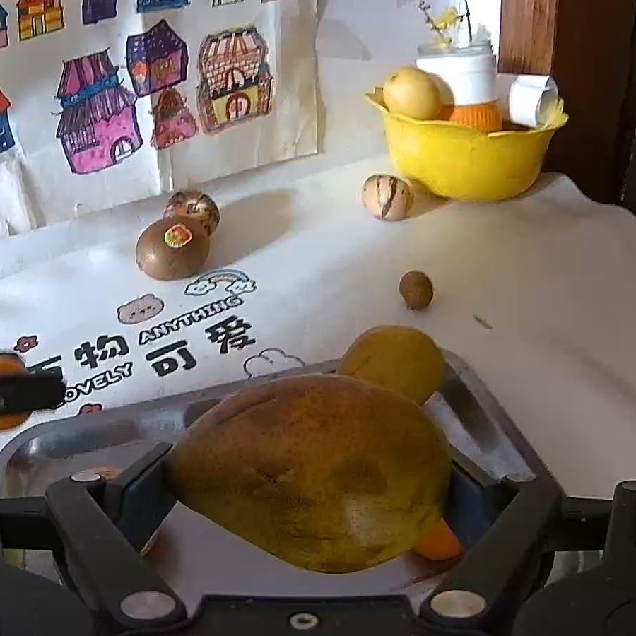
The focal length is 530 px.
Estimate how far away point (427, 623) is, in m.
0.053
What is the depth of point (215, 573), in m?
0.243
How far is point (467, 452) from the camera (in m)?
0.292
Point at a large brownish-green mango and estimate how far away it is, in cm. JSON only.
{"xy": [331, 472], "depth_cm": 10.2}
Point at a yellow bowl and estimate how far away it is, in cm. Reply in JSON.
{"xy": [461, 162], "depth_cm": 47.2}
